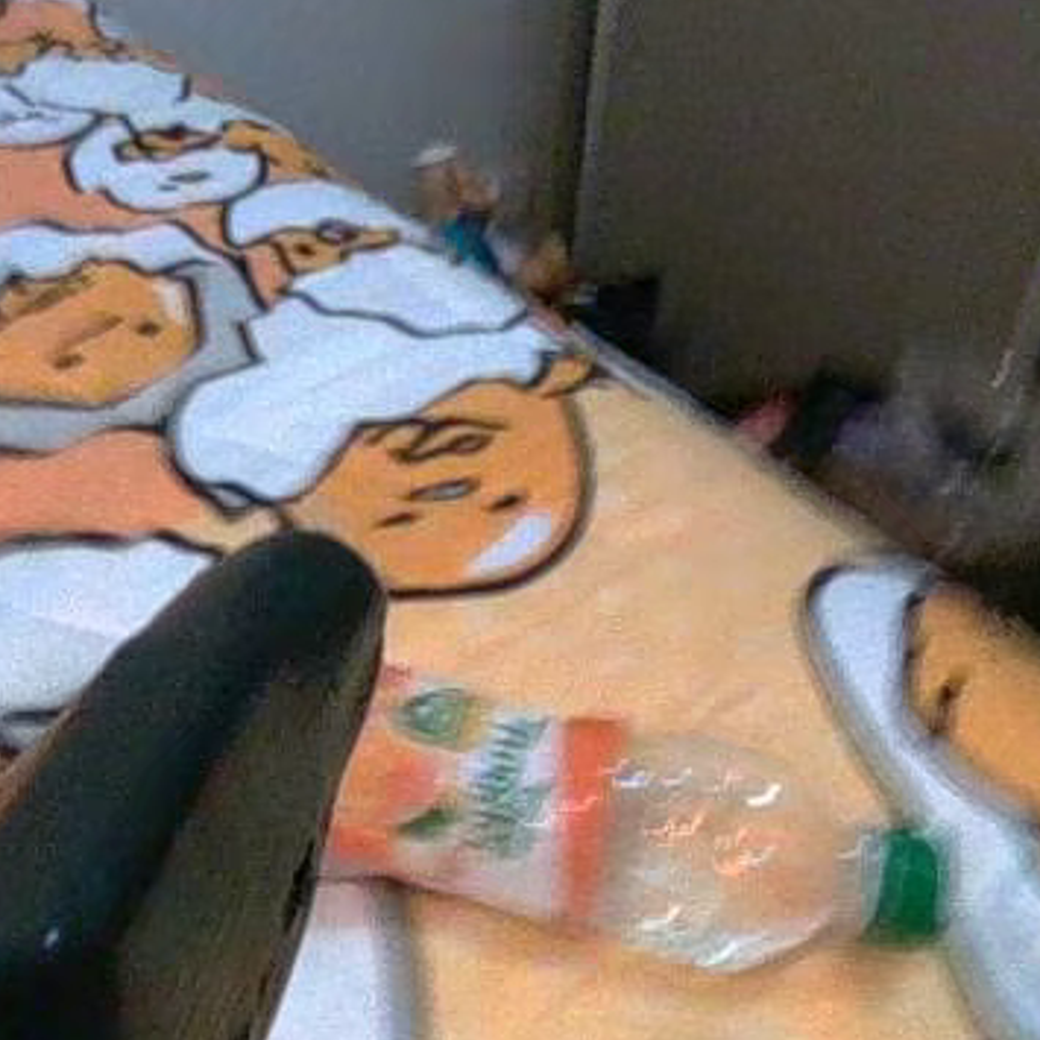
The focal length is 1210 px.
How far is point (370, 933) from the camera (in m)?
0.28
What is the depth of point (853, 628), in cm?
39.5
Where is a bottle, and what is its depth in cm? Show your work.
Pixel: (681, 845)
Opposite edges: (618, 938), (671, 736)
Size in the image = √((671 − 618)² + (938 − 736)²) = 209 px
Real size ≈ 4.8 cm
Depth = focal length × real size / size in the image = 1210 × 4.8 / 209 = 27.8 cm
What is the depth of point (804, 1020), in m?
0.28
